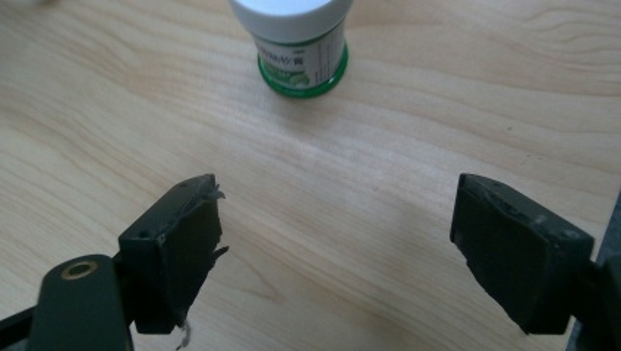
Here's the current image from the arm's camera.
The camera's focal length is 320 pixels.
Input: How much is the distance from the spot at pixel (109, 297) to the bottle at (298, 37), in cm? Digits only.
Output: 8.0
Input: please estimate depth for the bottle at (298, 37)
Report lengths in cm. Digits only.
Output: 9.4
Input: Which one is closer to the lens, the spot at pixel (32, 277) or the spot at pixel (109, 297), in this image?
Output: spot at pixel (109, 297)
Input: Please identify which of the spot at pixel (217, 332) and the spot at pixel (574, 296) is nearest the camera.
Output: spot at pixel (574, 296)
